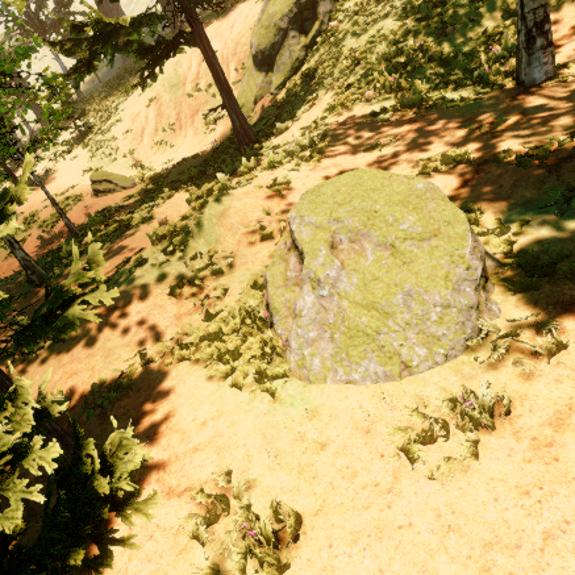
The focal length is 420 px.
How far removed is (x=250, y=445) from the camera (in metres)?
4.23

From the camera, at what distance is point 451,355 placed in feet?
14.4

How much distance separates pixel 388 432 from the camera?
12.5 ft

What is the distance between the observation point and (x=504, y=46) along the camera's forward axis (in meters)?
11.1

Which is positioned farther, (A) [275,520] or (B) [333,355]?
(B) [333,355]

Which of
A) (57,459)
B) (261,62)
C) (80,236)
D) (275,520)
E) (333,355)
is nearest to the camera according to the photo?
(57,459)

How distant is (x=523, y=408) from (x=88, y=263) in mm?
4704

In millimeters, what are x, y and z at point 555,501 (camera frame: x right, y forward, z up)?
(1814, 3005, -1479)

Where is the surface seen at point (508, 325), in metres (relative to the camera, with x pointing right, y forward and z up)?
(2.21, 4.53, -0.41)

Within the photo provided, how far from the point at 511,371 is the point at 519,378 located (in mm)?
99

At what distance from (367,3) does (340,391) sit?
576 inches

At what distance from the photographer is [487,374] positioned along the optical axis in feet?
13.5

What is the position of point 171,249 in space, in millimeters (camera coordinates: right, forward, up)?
(-2256, 7969, 715)

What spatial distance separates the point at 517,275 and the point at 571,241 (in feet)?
2.59

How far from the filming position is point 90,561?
189cm

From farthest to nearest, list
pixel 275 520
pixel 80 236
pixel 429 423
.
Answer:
pixel 80 236 > pixel 429 423 > pixel 275 520

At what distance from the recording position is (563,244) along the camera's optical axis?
534cm

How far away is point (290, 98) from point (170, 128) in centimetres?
769

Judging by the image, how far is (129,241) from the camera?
10685 mm

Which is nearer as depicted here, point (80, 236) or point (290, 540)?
point (290, 540)

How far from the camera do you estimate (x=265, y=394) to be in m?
4.80

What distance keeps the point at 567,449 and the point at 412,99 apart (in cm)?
928

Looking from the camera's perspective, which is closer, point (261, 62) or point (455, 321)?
point (455, 321)
